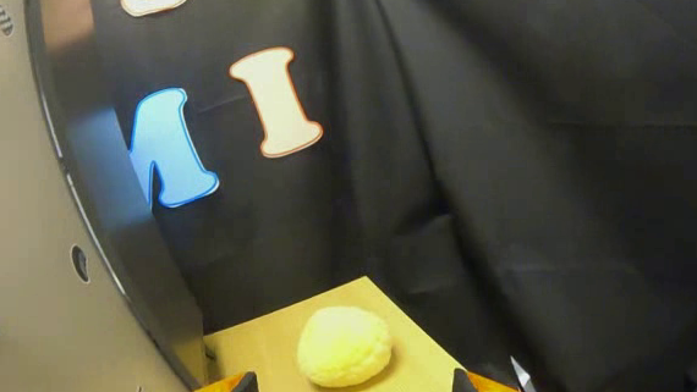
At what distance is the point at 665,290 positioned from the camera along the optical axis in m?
0.549

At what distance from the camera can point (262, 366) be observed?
0.705 meters

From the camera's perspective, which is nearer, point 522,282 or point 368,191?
point 522,282

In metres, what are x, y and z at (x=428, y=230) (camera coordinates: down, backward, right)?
(0.099, -0.982, 0.206)

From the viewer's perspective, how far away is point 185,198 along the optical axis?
0.839m

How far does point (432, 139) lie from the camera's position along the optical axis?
87.9 centimetres

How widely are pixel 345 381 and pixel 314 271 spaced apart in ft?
1.498

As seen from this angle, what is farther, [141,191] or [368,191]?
[368,191]

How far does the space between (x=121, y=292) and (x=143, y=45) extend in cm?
72.0

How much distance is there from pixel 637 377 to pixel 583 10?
867mm

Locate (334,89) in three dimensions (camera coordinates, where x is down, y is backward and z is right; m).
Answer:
(-0.317, -0.989, -0.037)

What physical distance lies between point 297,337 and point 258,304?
206 mm

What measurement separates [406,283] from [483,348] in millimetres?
313

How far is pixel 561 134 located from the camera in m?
0.663

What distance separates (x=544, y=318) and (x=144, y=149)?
0.987 meters

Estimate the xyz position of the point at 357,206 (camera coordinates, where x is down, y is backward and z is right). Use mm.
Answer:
(33, -1026, 24)

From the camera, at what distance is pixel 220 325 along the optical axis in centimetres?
89.6

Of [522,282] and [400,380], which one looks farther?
[522,282]

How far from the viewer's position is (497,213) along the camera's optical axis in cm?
80.8

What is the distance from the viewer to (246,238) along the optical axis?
92.5 centimetres

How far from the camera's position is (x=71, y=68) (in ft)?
1.262

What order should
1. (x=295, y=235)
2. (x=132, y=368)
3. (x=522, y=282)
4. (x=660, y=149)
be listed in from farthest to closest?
1. (x=295, y=235)
2. (x=522, y=282)
3. (x=660, y=149)
4. (x=132, y=368)

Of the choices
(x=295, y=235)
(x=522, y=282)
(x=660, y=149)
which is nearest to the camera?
(x=660, y=149)
